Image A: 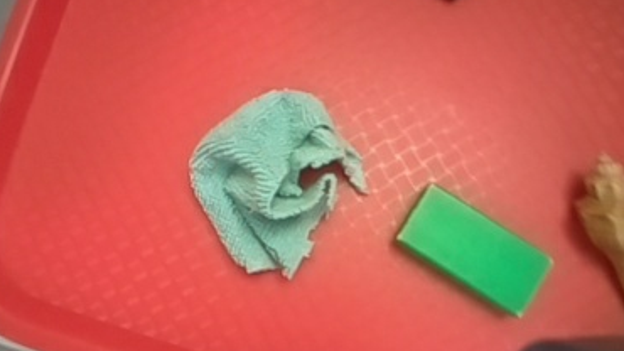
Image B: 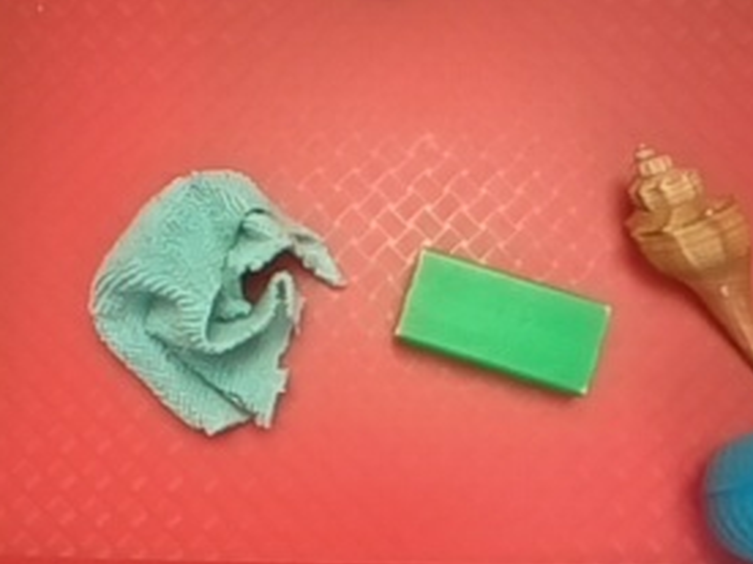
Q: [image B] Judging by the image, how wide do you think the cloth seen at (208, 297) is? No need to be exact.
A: 0.06 metres
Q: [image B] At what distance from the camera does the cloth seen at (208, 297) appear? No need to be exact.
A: 0.26 metres
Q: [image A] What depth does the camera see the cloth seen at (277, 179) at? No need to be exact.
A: 0.22 metres
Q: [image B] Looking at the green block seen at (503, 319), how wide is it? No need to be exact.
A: 0.03 metres
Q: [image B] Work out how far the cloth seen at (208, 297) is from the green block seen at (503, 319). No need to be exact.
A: 0.09 metres
